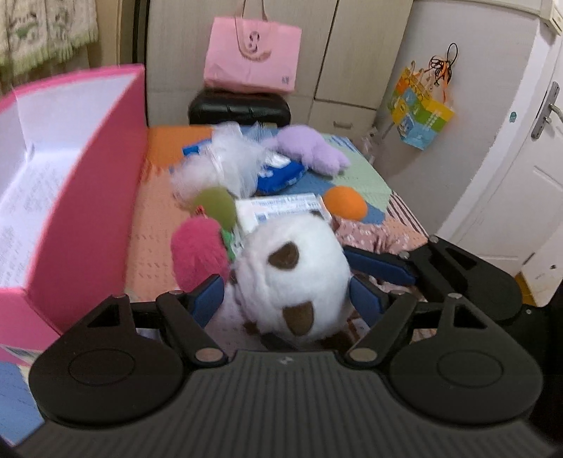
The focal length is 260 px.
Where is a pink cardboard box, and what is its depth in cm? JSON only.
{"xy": [73, 132], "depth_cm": 24.5}
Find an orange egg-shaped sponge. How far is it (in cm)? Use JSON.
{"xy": [345, 202], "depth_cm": 24.1}
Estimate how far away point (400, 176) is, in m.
1.017
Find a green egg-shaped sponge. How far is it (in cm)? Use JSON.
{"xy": [217, 204], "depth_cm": 20.3}
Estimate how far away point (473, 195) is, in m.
0.689
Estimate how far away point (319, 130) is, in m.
1.175
